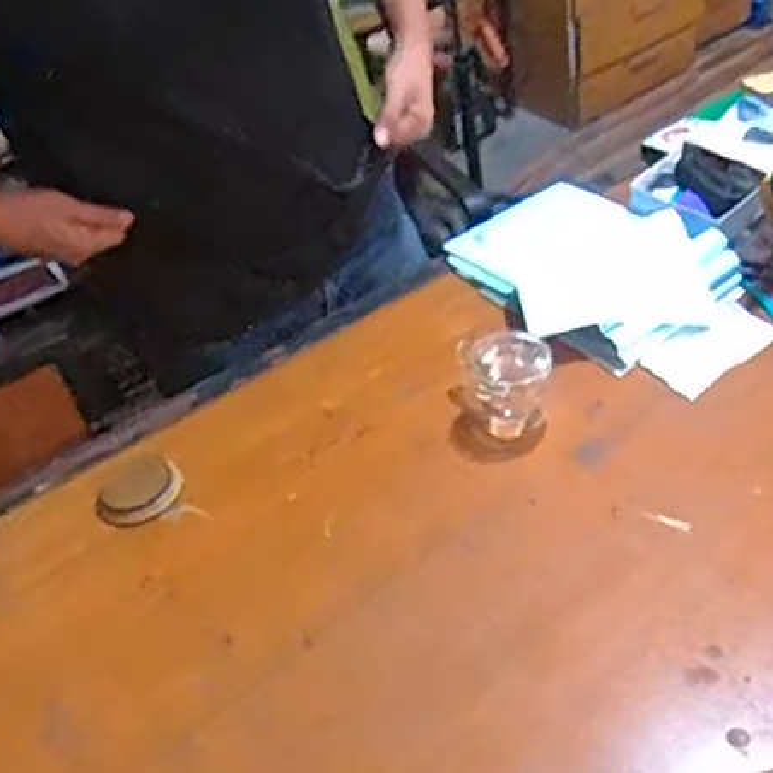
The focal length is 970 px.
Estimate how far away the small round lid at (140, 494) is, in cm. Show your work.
Edges: (102, 520), (177, 466)
Real size ≈ 9.0 cm
Size in the image = √((177 - 102)² + (520 - 466)²) = 92 px
Distance = focal length · real size / size in the image = 970 · 9.0 / 92 = 94.9 cm
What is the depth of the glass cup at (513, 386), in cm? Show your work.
Edges: (507, 330), (507, 442)
Real size ≈ 11.3 cm
Size in the image = 442 - 330 = 112 px
Distance = focal length · real size / size in the image = 970 · 11.3 / 112 = 97.9 cm
